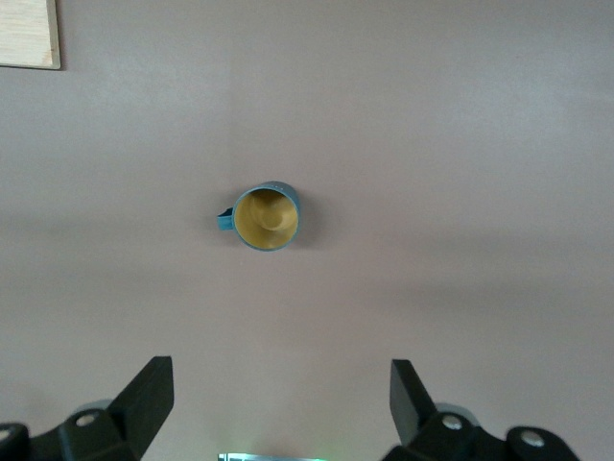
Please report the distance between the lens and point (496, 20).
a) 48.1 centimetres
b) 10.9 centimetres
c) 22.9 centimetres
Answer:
a
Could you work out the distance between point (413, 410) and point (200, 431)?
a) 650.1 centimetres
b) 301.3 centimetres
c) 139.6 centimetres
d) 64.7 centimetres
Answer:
d
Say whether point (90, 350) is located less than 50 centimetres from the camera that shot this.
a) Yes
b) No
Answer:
b
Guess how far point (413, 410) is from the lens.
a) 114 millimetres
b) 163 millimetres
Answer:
a
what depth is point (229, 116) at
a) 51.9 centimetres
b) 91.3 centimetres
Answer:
a
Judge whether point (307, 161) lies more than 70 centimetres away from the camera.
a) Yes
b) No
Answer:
b
